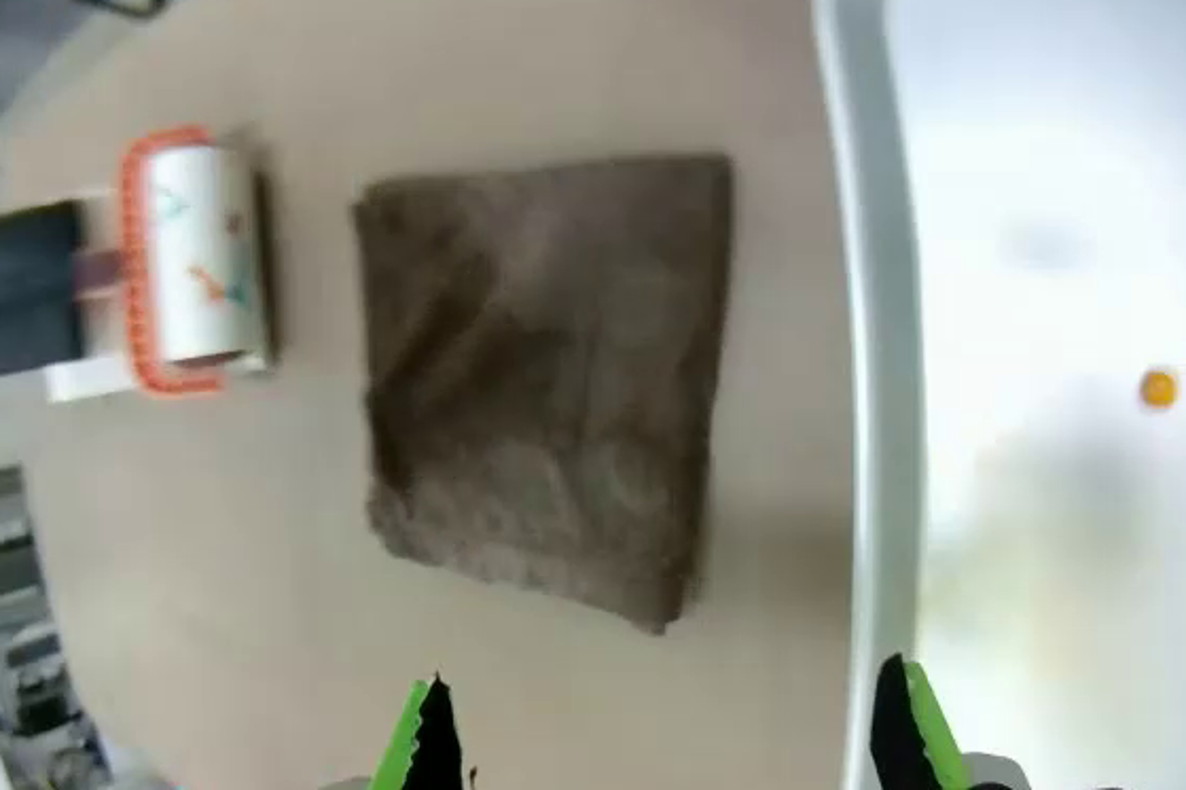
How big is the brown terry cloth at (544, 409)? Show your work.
Physical size ≈ 15.1 cm
Edges: (544, 170), (544, 589)
Apparent size = 589 - 170 = 419 px
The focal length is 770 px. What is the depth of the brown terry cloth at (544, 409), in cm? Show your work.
Distance from the camera = focal length × physical size / apparent size = 770 × 15.1 / 419 = 27.7 cm
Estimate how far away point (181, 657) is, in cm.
51.7
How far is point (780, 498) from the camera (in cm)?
23.8
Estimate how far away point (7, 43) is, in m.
2.460
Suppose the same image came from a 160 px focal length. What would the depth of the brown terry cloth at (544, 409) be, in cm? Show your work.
Distance from the camera = focal length × physical size / apparent size = 160 × 15.1 / 419 = 5.8 cm
